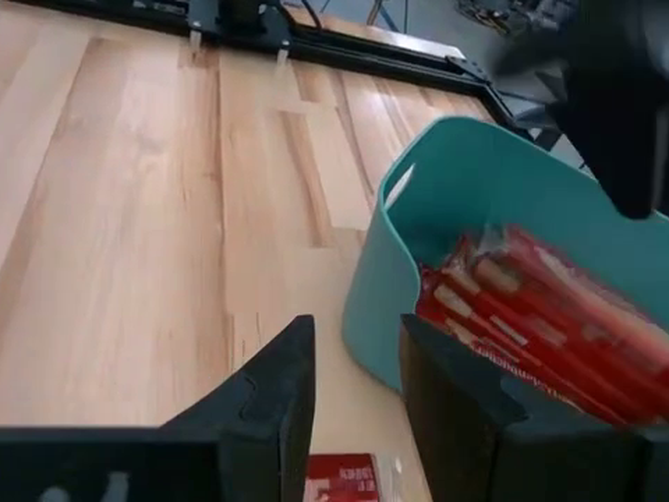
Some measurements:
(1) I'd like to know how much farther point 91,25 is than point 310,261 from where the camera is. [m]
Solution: 0.130
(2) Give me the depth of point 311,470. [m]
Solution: 0.246
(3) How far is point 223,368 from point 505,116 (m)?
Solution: 0.529
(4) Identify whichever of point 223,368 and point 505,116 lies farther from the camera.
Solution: point 505,116
